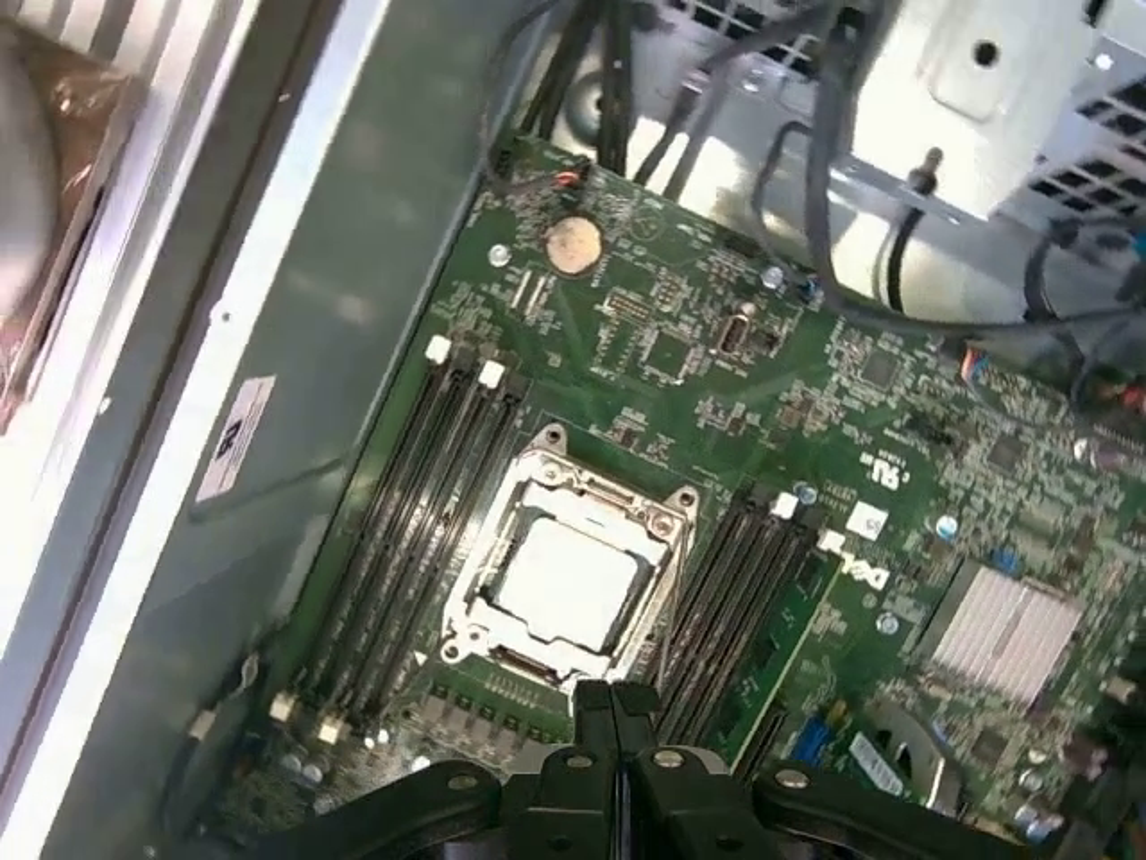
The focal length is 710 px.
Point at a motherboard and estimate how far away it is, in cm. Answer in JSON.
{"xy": [641, 466], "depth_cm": 27.3}
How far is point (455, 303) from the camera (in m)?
0.27
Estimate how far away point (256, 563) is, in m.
0.22
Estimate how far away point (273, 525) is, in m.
0.22
